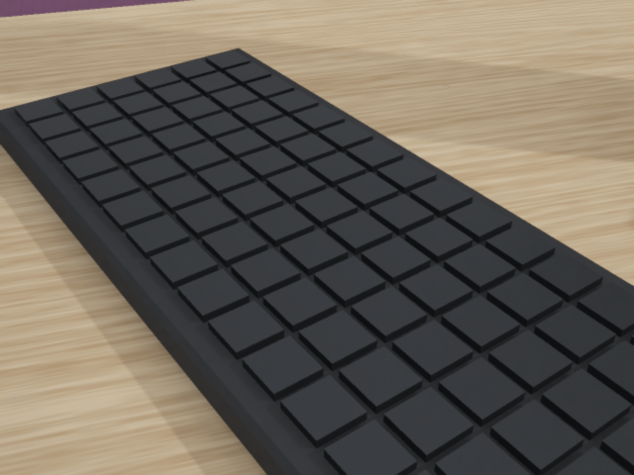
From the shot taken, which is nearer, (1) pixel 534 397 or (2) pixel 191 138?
(1) pixel 534 397

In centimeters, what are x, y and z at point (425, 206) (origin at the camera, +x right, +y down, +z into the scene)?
(3.9, -1.1, 28.0)

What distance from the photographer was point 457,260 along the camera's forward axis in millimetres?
250

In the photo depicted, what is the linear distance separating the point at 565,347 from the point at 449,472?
0.057 meters

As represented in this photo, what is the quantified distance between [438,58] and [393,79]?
0.125ft

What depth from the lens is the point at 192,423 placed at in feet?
0.713

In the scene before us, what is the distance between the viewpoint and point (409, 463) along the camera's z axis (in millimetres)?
185

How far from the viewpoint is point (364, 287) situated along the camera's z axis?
0.784ft

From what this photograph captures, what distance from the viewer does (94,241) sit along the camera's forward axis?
0.266 metres

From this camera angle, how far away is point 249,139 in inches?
12.44

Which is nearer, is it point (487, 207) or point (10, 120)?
point (487, 207)

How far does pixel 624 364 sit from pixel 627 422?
18mm

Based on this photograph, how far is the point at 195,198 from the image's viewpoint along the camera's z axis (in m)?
0.280

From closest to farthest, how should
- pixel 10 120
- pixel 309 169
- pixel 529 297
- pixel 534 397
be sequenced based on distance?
pixel 534 397 → pixel 529 297 → pixel 309 169 → pixel 10 120

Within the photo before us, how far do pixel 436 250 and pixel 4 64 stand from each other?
0.281 metres

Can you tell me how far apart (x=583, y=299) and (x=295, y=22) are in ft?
0.967

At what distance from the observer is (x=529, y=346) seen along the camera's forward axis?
0.715 ft

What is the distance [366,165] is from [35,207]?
13.1 cm

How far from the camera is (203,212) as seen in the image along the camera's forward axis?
0.894 ft

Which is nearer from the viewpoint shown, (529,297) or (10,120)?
(529,297)

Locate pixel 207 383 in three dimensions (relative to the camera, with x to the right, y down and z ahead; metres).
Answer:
(-0.030, 0.040, 0.215)

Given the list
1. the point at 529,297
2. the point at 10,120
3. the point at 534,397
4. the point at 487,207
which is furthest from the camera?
the point at 10,120

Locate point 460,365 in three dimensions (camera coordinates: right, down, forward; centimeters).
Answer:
(4.0, 3.6, 21.6)
